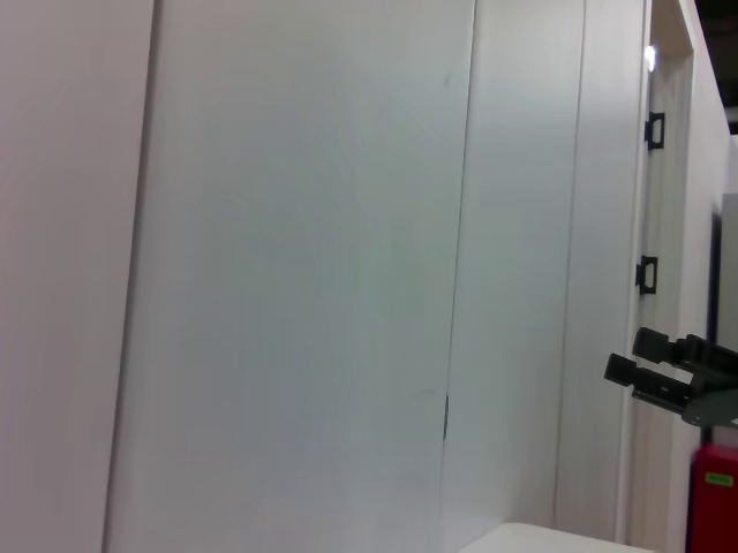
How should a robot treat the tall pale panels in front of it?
Avoid bumping or scraping them.
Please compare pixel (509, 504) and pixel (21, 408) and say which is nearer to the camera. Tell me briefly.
Pixel (21, 408).
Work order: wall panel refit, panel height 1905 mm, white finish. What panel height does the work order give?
The work order gives a panel height of 1905 mm.
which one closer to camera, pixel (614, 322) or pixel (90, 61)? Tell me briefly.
Pixel (90, 61) is the nearer one.
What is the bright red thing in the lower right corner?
It is a red boxy object with a small green label, only partly in view.
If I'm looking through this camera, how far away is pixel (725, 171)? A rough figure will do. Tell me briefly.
Depth: 65 inches.
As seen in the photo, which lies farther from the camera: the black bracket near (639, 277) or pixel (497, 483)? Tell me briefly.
The black bracket near (639, 277) is further.
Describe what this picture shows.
A close view of tall, pale grey-white panels with vertical seams, with small black fittings, a dark gripper and part of a red object on the right.
